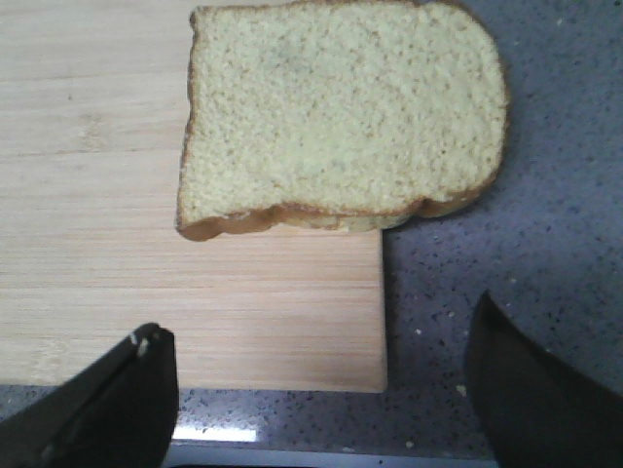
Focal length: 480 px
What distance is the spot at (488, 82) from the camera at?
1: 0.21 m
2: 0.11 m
1
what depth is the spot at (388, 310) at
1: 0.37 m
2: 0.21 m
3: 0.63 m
2
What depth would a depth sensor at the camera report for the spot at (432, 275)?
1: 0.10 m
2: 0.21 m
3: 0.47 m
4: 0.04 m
2
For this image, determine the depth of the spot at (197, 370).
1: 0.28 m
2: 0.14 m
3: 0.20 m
3
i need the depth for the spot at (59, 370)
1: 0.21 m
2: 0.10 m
1
